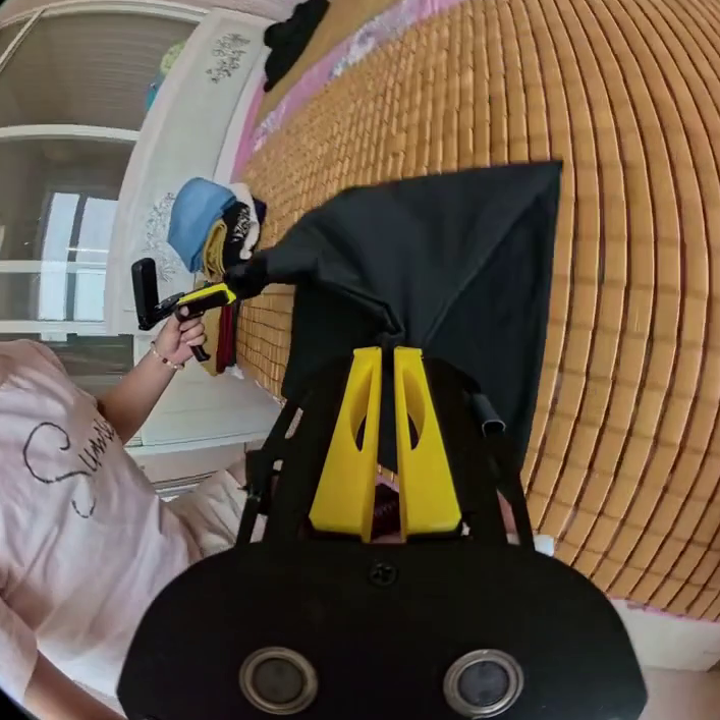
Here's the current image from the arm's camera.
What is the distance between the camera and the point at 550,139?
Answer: about 193mm
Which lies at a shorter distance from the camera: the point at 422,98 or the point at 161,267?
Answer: the point at 422,98
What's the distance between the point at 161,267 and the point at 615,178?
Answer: about 1470mm
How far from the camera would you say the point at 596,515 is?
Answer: about 174mm
